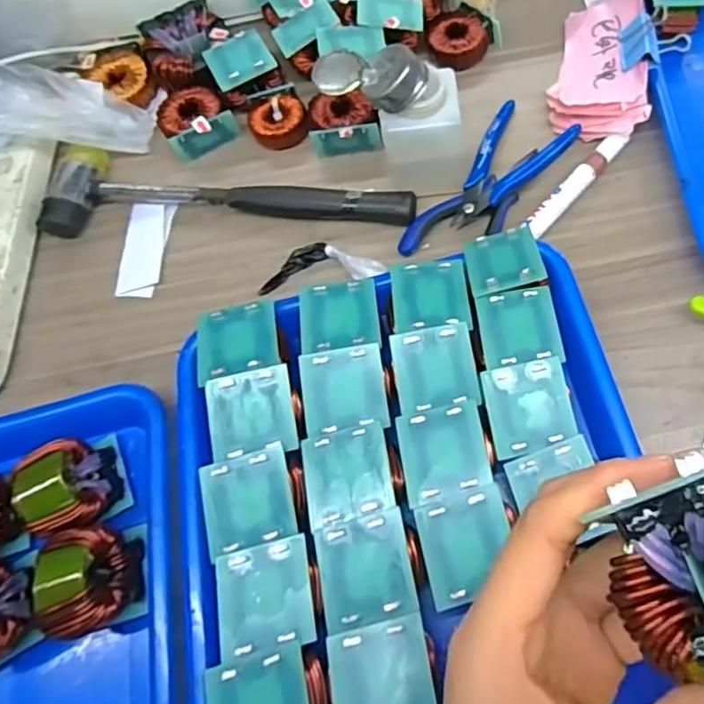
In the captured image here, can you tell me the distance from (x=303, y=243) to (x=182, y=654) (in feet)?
0.802

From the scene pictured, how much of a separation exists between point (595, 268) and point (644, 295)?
0.037 meters

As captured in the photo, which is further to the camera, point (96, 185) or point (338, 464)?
point (96, 185)

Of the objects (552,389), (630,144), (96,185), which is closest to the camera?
(552,389)

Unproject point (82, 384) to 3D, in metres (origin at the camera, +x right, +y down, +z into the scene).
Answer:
(-0.168, 0.014, 0.463)

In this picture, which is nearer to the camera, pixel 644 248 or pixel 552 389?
pixel 552 389

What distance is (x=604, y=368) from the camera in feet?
1.191

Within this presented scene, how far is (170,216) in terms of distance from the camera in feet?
1.608

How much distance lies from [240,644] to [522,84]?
41.8 centimetres

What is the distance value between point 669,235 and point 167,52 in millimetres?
414

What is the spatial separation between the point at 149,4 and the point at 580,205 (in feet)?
1.256

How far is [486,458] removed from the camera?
13.64 inches

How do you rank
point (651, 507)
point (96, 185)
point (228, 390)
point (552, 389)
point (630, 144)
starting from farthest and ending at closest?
point (96, 185)
point (630, 144)
point (228, 390)
point (552, 389)
point (651, 507)

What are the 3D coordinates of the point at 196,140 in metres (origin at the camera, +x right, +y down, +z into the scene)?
(-0.116, -0.164, 0.492)

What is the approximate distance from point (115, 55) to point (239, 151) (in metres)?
0.129

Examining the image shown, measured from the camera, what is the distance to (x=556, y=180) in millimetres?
425

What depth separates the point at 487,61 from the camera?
496 millimetres

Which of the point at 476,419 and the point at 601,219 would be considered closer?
the point at 476,419

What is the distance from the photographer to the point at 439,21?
47.8 cm

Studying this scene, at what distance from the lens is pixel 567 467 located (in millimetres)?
333

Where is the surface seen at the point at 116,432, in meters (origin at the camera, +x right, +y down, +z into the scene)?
(-0.138, 0.042, 0.442)

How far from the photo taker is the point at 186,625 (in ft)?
1.229

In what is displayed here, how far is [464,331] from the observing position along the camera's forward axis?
364 mm
